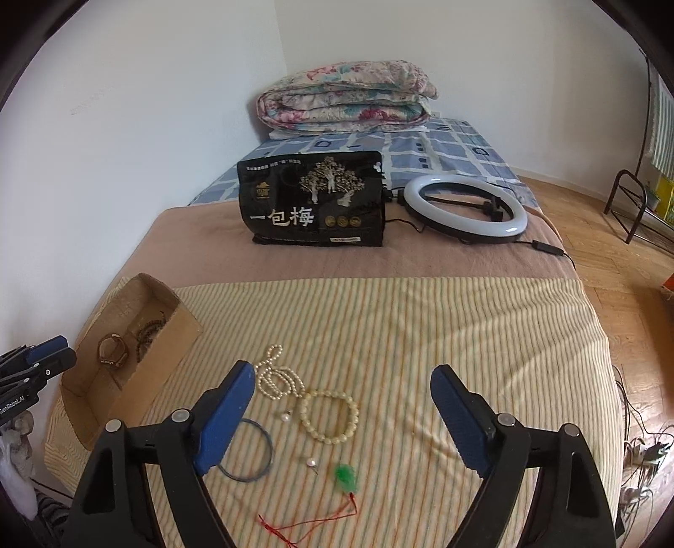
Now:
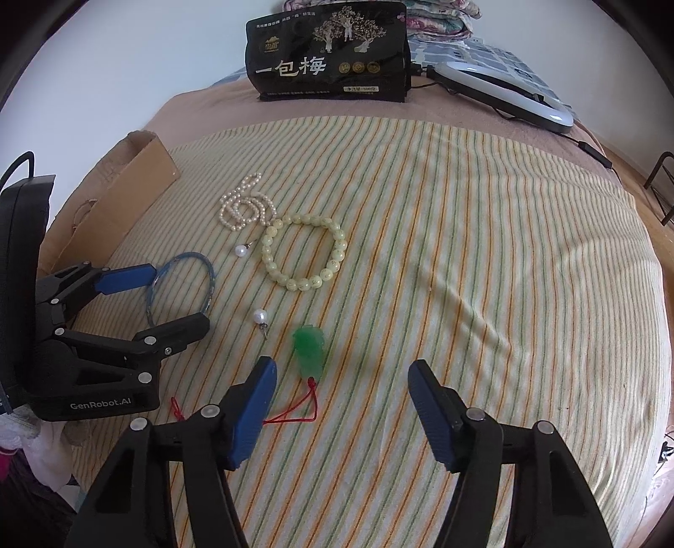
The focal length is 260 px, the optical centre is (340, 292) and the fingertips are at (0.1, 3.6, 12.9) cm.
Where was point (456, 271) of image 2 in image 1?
[428, 417]
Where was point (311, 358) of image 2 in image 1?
[348, 482]
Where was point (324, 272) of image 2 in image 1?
[347, 431]
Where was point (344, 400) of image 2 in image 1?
[371, 500]
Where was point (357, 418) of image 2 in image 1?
[380, 508]
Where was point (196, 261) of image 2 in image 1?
[249, 425]
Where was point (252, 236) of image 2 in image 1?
[289, 404]
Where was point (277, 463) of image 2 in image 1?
[337, 540]
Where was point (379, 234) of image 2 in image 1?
[378, 400]
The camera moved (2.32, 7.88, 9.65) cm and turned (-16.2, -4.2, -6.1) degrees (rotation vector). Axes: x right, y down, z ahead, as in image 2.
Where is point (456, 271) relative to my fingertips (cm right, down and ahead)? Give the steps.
In image 1: (428, 417)
Lens distortion: too large to triangulate
Estimated depth ≈ 14.7 cm
Right of the camera ≈ 7.1 cm
Down from the camera ≈ -1.3 cm
Offset = (right, down, depth) - fingertips = (7.1, -1.3, 14.7) - (0.1, 3.6, 12.9) = (7.0, -4.9, 1.8) cm
Between the fingers? no
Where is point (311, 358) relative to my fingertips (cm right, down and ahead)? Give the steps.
In image 1: (348, 482)
Lens distortion: too large to triangulate
Estimated depth ≈ 13.6 cm
Right of the camera = (x - centre x) · depth / focal length = (311 - 340) · 13.6 / 260 = -1.5 cm
Down from the camera = (y - centre y) · depth / focal length = (358 - 292) · 13.6 / 260 = 3.5 cm
Offset = (right, down, depth) - fingertips = (-1.5, 3.5, 13.6) - (0.1, 3.6, 12.9) = (-1.6, -0.1, 0.7) cm
Between the fingers? maybe
